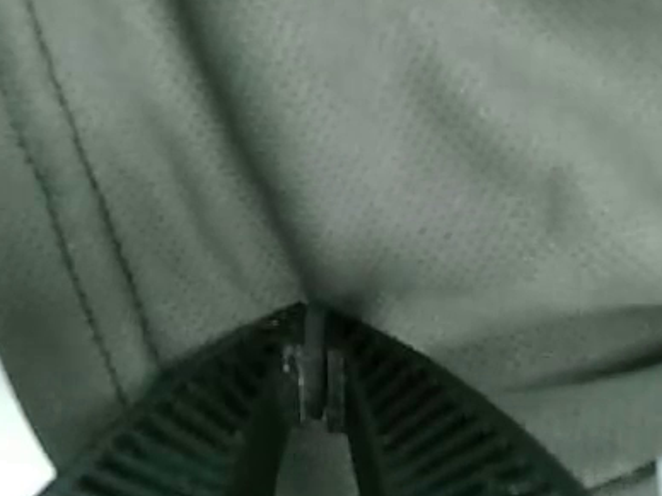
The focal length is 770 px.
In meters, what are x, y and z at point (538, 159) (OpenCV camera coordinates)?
(0.032, -0.013, 0.116)

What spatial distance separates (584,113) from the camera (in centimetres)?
11.6

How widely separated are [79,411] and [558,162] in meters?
0.091

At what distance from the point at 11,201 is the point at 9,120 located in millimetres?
13

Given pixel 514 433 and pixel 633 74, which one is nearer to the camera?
pixel 514 433

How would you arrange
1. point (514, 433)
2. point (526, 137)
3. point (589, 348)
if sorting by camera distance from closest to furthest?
point (514, 433) < point (526, 137) < point (589, 348)

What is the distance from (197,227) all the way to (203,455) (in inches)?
1.74

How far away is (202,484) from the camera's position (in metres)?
0.090

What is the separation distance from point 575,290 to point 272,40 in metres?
0.063

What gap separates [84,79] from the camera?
119mm

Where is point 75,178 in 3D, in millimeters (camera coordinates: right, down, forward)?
(-40, -11, 124)

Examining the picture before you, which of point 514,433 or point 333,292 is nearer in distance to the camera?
point 514,433

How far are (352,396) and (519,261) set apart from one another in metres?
0.035

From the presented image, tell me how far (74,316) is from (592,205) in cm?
8.7

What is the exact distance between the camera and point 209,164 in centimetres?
12.3

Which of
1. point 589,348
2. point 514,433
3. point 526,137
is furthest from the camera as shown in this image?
point 589,348

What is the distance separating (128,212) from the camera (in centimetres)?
12.6

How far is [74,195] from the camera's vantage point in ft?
0.410

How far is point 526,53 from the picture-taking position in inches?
4.44

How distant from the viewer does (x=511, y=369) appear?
139mm

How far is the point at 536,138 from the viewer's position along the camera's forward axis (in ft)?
0.376

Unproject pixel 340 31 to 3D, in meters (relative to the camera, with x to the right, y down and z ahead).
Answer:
(0.001, -0.031, 0.109)

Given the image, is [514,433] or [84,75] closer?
[514,433]
